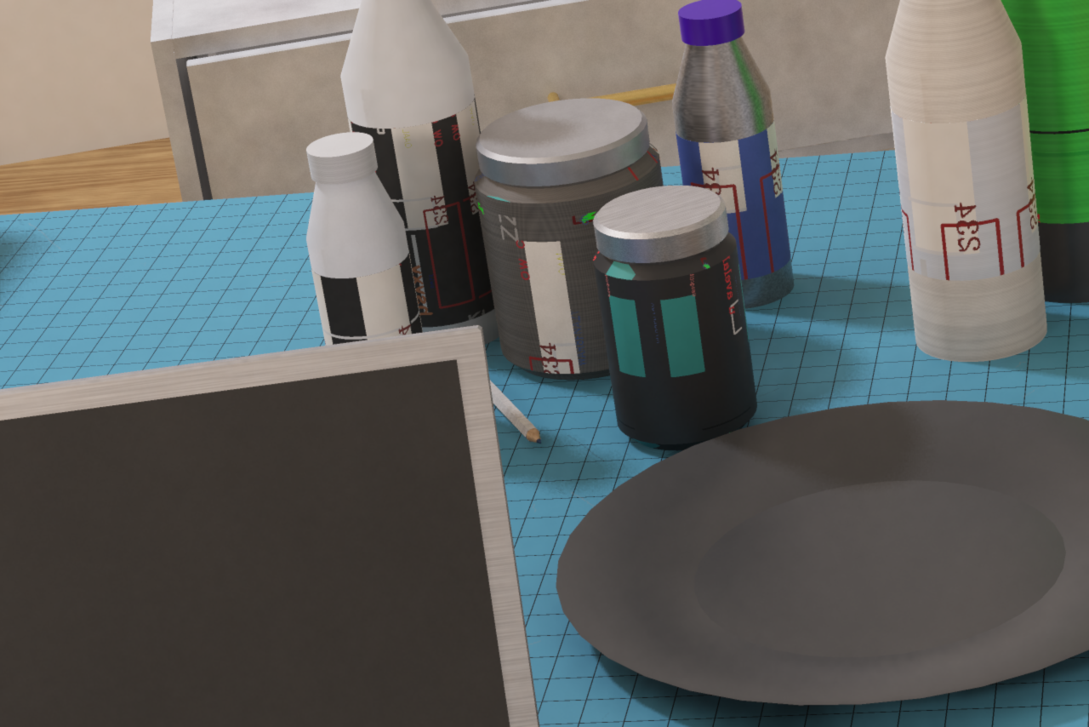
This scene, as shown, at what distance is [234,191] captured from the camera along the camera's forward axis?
2381 mm

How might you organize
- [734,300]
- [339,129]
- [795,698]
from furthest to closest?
[339,129] → [734,300] → [795,698]

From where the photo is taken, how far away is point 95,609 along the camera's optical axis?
3.537ft

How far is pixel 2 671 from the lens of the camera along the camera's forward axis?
1.082m

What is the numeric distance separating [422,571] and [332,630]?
3.5 cm

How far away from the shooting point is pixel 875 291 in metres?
1.593

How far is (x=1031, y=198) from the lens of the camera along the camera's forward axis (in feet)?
4.888

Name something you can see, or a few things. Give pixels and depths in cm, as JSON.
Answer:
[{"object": "jar", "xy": [553, 225], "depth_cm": 151.1}]

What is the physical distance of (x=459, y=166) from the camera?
1.567 m

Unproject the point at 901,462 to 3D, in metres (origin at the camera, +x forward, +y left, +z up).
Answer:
(1.405, -0.150, -0.042)

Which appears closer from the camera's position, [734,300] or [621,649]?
[621,649]

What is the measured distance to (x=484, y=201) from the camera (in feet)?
5.025

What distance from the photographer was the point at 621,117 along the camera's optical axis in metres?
1.539

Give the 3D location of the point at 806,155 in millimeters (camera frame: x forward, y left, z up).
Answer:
(2422, -190, 151)

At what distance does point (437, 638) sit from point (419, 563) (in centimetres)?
2.5

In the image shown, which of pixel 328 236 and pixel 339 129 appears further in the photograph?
pixel 339 129

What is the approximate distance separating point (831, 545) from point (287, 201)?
0.560 metres

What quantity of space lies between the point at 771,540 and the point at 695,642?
95 mm
